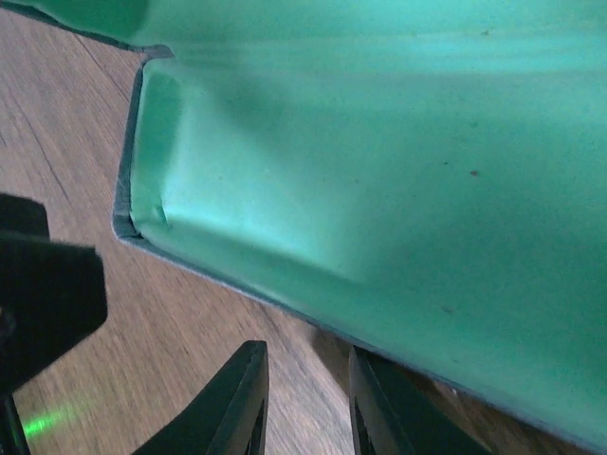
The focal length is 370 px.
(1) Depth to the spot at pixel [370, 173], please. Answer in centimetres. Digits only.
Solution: 9.7
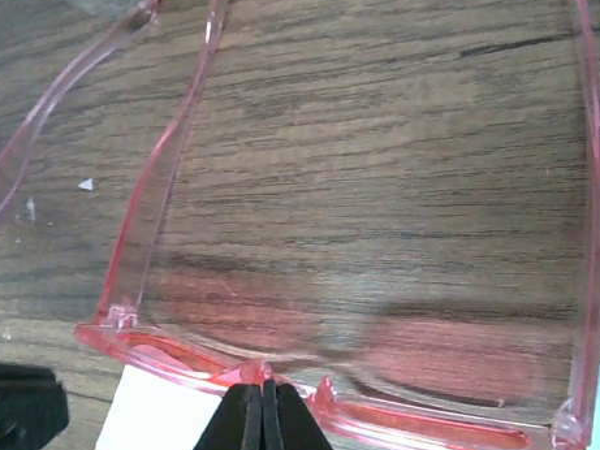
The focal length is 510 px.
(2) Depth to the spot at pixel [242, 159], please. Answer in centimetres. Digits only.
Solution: 18.1
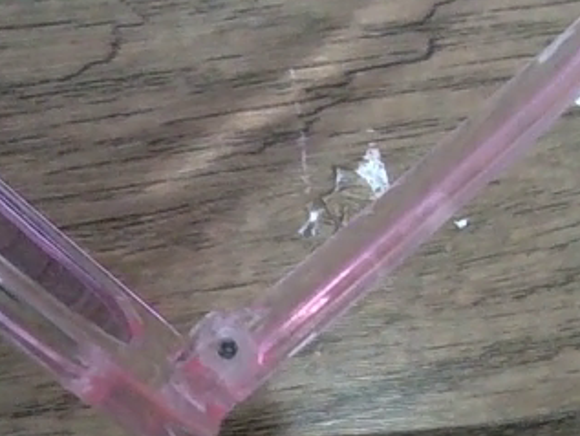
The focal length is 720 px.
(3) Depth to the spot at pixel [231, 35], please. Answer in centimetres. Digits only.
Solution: 10.3
